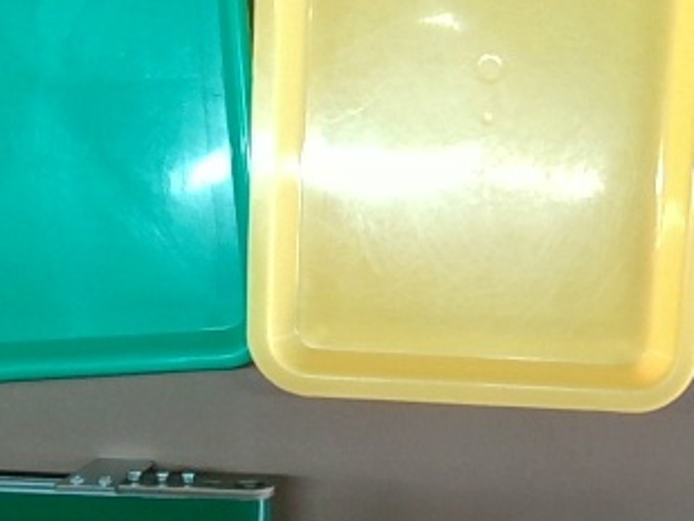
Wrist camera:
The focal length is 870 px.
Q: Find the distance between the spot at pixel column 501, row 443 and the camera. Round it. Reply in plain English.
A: The camera is 53 cm from the spot at pixel column 501, row 443.
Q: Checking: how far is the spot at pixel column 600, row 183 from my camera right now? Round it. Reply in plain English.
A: Looks like 52 cm.
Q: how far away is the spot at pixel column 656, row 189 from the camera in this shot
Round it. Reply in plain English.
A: Maybe 51 cm.
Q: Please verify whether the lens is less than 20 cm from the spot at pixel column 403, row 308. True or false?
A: false
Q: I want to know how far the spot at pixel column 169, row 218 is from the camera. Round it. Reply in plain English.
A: 55 cm.
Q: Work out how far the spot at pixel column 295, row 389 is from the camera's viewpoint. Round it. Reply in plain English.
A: It's 51 cm away.
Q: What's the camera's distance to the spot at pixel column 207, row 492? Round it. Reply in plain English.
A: I'd say 48 cm.
